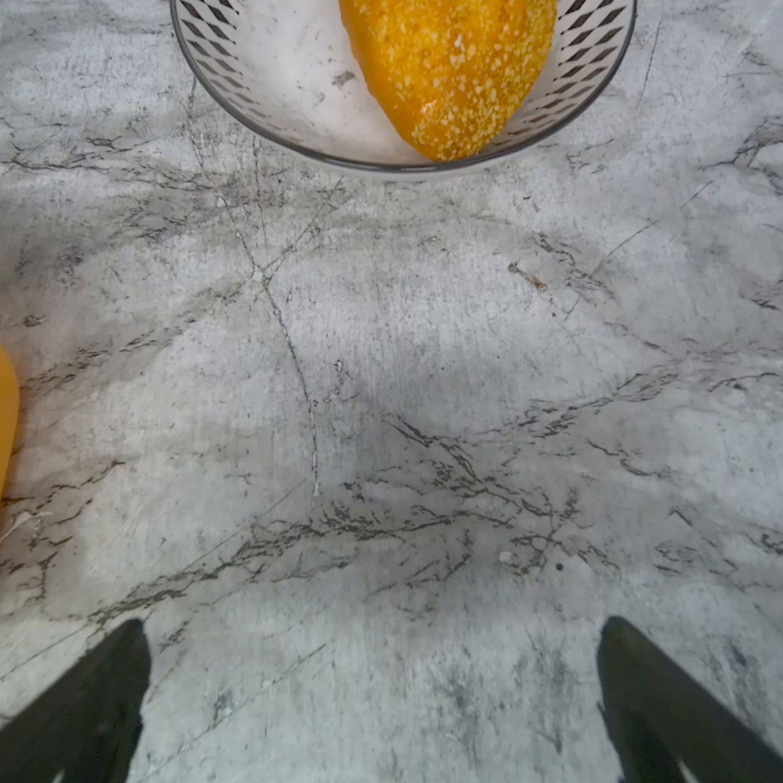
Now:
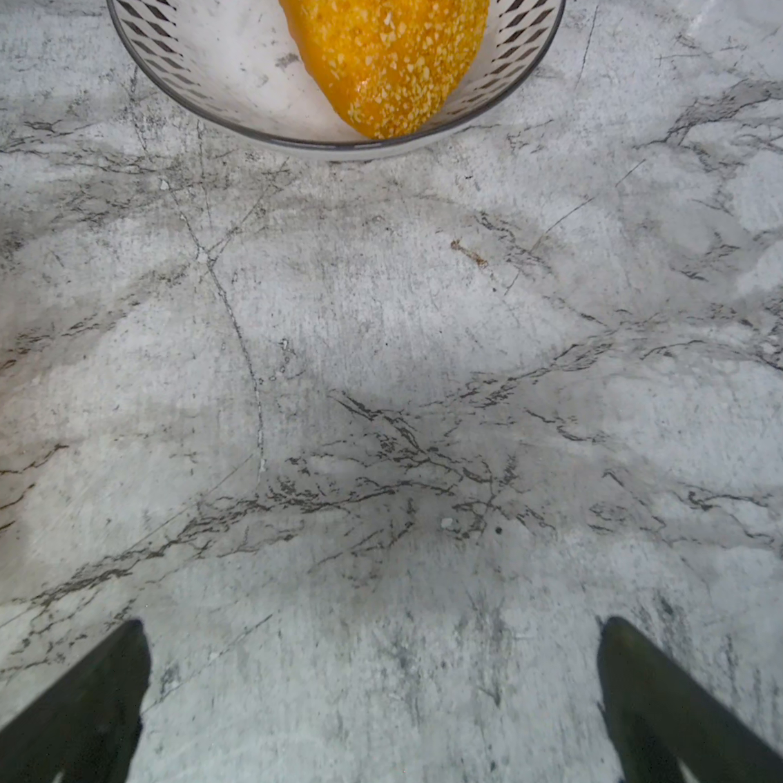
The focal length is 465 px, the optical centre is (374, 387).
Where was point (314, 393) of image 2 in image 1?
[369, 417]
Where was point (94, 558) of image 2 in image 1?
[149, 577]
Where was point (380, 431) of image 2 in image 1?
[435, 458]
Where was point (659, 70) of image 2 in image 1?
[726, 88]
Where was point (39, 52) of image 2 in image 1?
[100, 69]
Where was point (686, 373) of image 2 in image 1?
[758, 408]
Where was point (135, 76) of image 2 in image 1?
[193, 93]
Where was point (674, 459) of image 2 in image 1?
[745, 498]
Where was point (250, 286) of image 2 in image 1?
[305, 305]
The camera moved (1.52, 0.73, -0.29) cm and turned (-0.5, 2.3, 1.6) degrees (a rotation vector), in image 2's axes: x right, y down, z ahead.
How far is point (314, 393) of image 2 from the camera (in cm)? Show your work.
Same point in image 1: (369, 417)
Lens distortion: small
With the camera's turn undone = (369, 417) rotated by (0.5, -2.3, -1.6) degrees = (351, 413)
Parallax in x = 351 − 314 = 37 px
Pixels from centre = 351 − 374 = -23 px
Depth = (focal length × move right − pixels from centre × move ahead) / parallax = (465 × 1.52 − (-23) × (-0.29)) / 37 = (706.8 − 6.67) / 37 = 700.13 / 37 = 18.9 cm
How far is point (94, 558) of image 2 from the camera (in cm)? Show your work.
Same point in image 1: (149, 577)
Lens distortion: small, but non-square pixels can throw off triangulation
Estimated depth ≈ 17.1 cm
